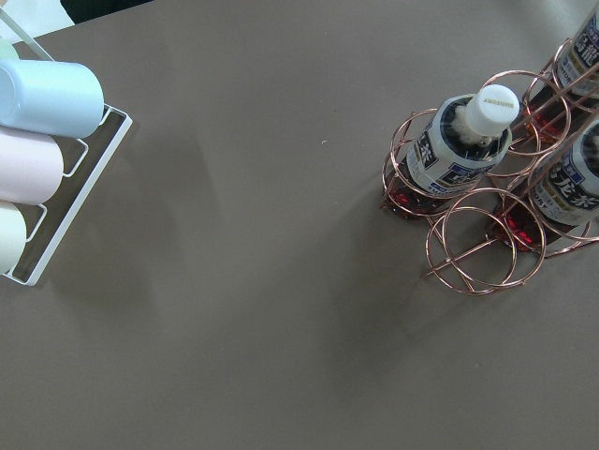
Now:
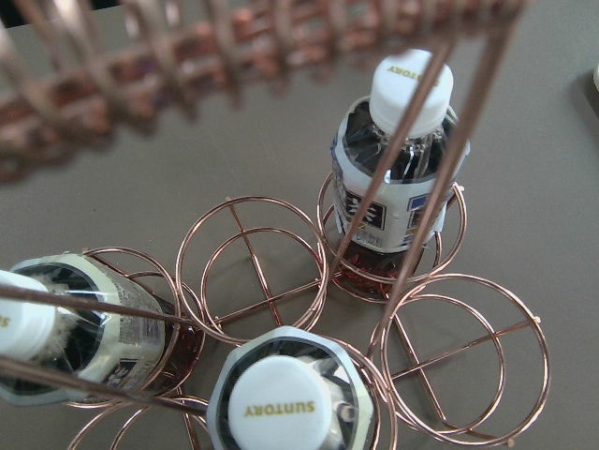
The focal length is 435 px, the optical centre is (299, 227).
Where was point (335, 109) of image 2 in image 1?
[494, 21]
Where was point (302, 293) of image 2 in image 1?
hidden
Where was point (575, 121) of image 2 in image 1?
out of view
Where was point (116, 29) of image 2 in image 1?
out of view
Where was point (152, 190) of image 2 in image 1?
[372, 92]
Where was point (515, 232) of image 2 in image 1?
out of view
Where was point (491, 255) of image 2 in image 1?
out of view
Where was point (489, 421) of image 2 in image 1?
out of view
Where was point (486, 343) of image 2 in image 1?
out of view
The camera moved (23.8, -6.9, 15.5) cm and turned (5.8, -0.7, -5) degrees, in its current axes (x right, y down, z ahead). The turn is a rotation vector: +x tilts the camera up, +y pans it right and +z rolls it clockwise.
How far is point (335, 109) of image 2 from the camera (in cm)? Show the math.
Match in image 1: (494, 21)
Lens distortion: small
With the camera's turn undone = (494, 21) rotated by (-5.8, 0.7, 5) degrees = (507, 89)
Shift in x = 507 - 335 = 172 px
Pixels from centre = 507 - 299 = 208 px
Depth = (focal length * move right - pixels from centre * move ahead) / shift = (435 * 23.8 - 208 * 15.5) / 172 = (10353 - 3224) / 172 = 7129 / 172 = 41.4 cm
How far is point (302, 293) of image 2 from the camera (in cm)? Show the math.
Match in image 1: hidden, so can't triangulate
Depth: about 35.3 cm
